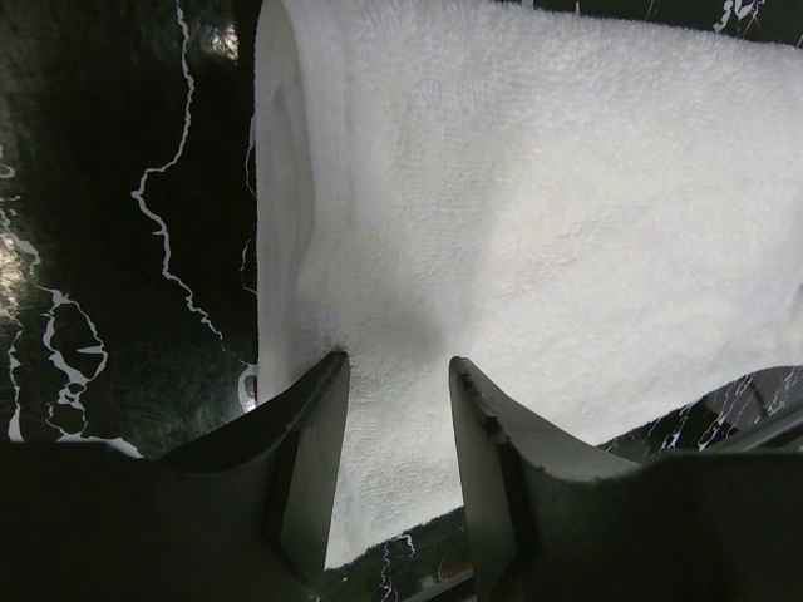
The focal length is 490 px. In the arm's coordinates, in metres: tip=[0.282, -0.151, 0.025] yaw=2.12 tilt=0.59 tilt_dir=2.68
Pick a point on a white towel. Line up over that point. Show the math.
White towel: at (527, 226)
Where the gripper would land: (393, 364)
Error right in the picture ≈ 0.047 m
Error up in the picture ≈ 0.037 m
Picture right, in the arm's axes = (cos(yaw), sin(yaw)) = (cos(2.12), sin(2.12)) = (-0.522, 0.853)
Picture up, in the arm's axes = (-sin(yaw), cos(yaw)) = (-0.853, -0.522)
Move = error right × picture right + error up × picture up = 0.047 × (-0.522, 0.853) + 0.037 × (-0.853, -0.522) = (-0.056, 0.021) m
Goal = tip + move = (0.282, -0.151) + (-0.056, 0.021) = (0.226, -0.130) m
Distance to move = √((-0.056)² + 0.021²) = 0.060 m
Lined up before moving (within 0.02 m)? 0.060 ≥ 0.02, so no
